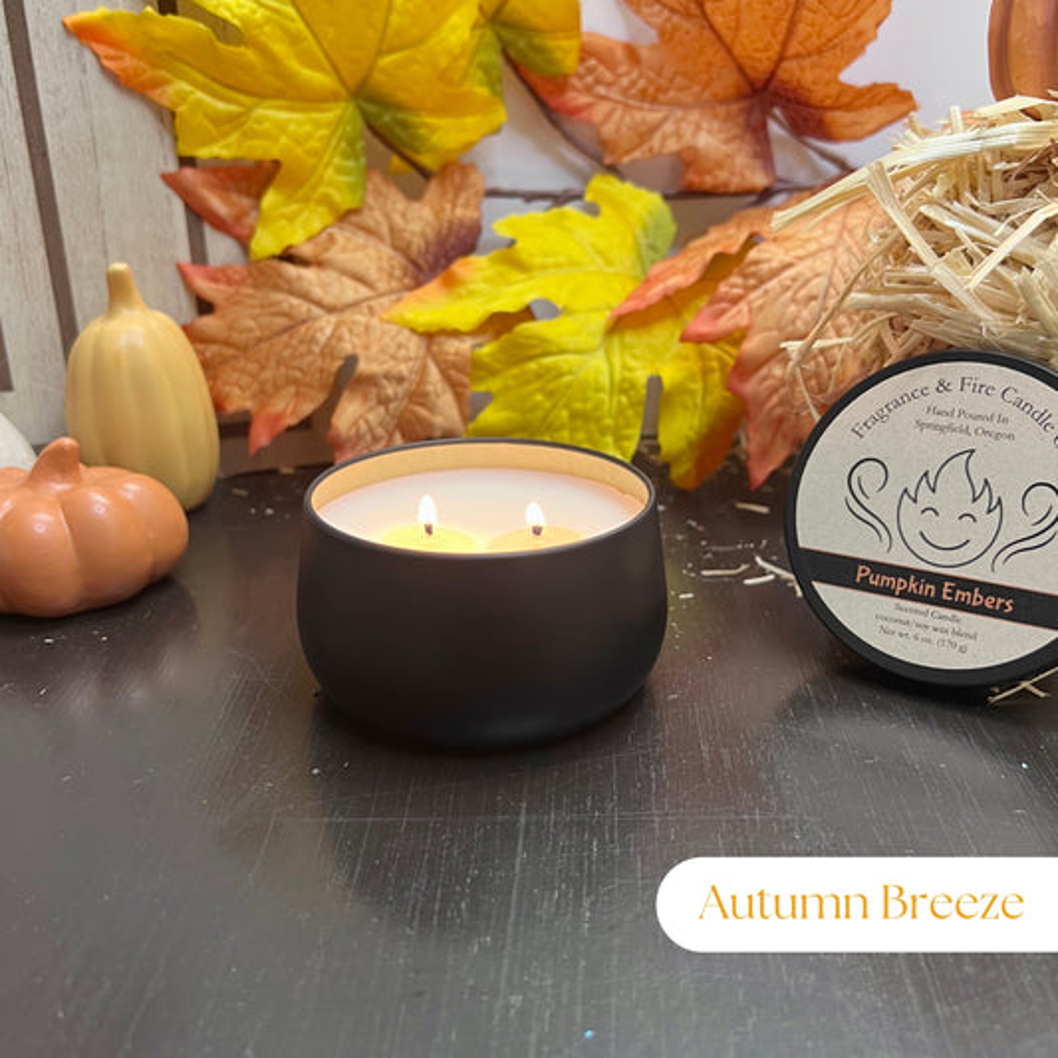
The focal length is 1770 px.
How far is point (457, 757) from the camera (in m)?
0.396
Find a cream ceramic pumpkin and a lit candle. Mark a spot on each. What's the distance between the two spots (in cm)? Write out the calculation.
Cream ceramic pumpkin: at (141, 396), depth: about 50.5 cm
Lit candle: at (481, 598), depth: about 37.9 cm
Offset across the image: about 11.4 cm
Depth offset = 50.5 - 37.9 = 12.6 cm
Total distance = sqrt(offset across the image^2 + depth offset^2) = sqrt(11.4^2 + 12.6^2) = 17.0 cm
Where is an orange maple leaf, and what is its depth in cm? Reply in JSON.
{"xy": [338, 316], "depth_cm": 53.7}
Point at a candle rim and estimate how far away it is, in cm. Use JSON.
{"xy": [618, 465], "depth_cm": 42.1}
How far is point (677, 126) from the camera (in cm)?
54.5
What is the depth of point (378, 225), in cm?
54.3
